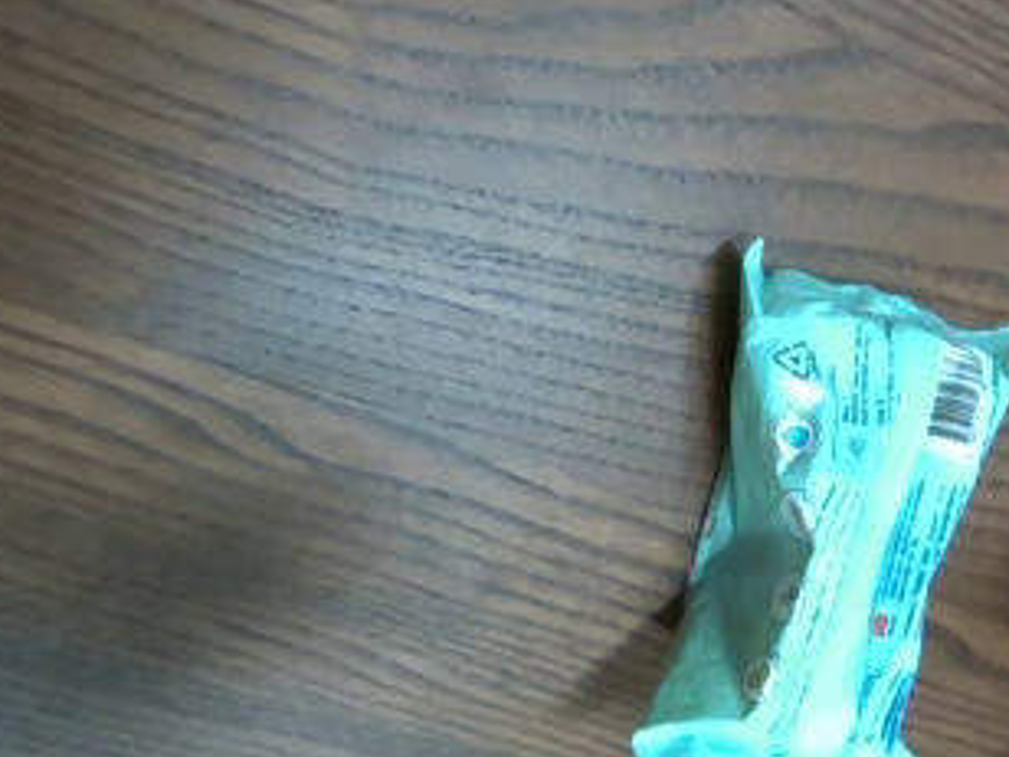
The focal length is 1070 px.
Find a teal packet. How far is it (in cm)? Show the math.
Pixel: (876, 391)
Edge pixels: (708, 505), (941, 558)
Apparent size = √((941 − 708)² + (558 − 505)²) = 239 px
True size ≈ 5.5 cm
Depth = focal length × true size ÷ apparent size = 1070 × 5.5 ÷ 239 = 24.6 cm
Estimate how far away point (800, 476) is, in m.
0.239
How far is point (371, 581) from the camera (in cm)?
25.3
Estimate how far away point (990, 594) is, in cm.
29.6
